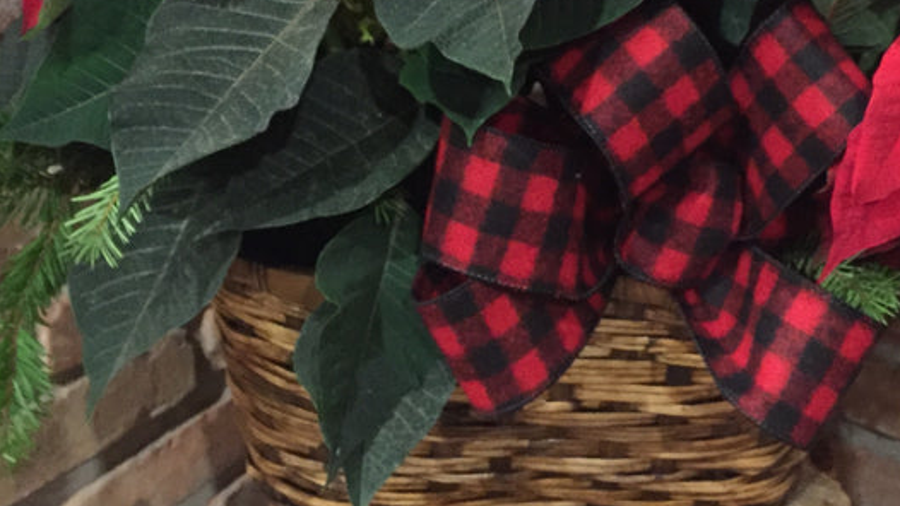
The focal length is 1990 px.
Q1. The wicker basket @ [534, 453] closer than 60 centimeters to the lens?
(1) Yes
(2) No
A1. (2)

Q2. how far away is the spot at pixel [192, 26] from the camera in this shot
(1) 53.1 centimeters
(2) 81.4 centimeters
(3) 34.7 centimeters
A2. (2)

Q3. Estimate depth: the green poinsettia leaf @ [372, 351].
(1) 345.2 centimeters
(2) 85.1 centimeters
(3) 171.4 centimeters
A3. (2)

Q4. Compare the spot at pixel [695, 438] with the spot at pixel [226, 96]: which one is closer to the camera?
(1) the spot at pixel [226, 96]
(2) the spot at pixel [695, 438]
A4. (1)

Q5. Give the depth of the plaid ribbon bow @ [649, 214] relative to the camera.
(1) 23.3 centimeters
(2) 85.3 centimeters
(3) 44.6 centimeters
(4) 163.2 centimeters
A5. (2)

Q6. Roughly how far is the wicker basket @ [534, 453] from the plaid ribbon bow @ [649, 214] in the actual scene?
(1) 16.1 centimeters
(2) 31.7 centimeters
A6. (1)

